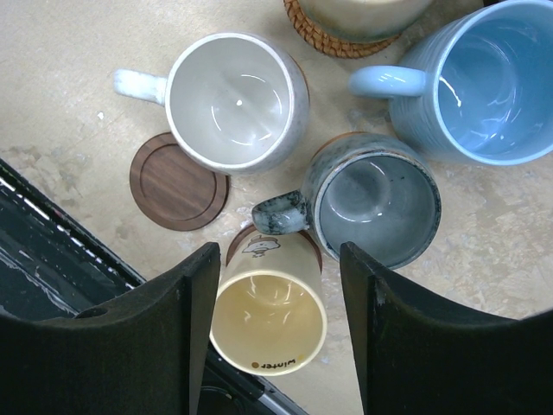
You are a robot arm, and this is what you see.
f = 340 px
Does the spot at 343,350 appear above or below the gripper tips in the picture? Below
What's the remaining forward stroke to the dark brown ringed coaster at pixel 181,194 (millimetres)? 122 millimetres
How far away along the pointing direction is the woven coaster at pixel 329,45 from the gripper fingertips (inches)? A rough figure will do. 7 inches
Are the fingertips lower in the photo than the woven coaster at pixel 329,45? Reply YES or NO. YES
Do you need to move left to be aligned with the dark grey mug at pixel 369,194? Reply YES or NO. NO
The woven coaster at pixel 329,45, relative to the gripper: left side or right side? Right
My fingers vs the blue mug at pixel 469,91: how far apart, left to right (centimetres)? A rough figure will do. Right 15 centimetres
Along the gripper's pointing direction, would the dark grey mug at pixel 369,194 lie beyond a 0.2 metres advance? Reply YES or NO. NO
